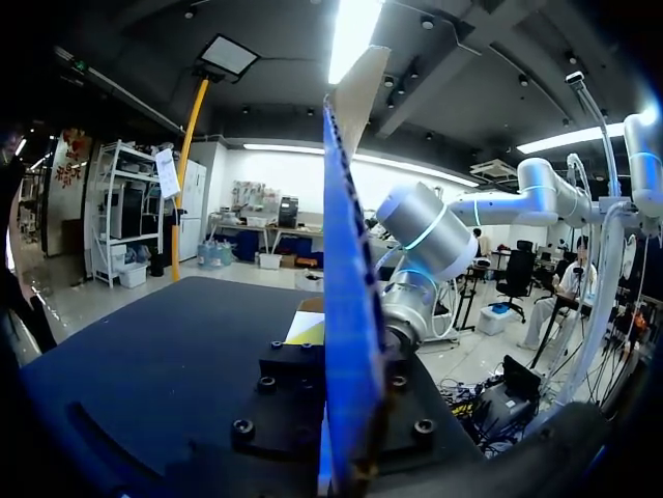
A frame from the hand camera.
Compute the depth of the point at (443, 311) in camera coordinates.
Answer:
~5.6 ft.
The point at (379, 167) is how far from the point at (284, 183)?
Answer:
~7.2 ft.
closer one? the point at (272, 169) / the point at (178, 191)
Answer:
The point at (178, 191).
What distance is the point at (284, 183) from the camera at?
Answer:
~15.0 ft.
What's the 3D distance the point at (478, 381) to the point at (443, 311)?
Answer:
~2.4 ft.
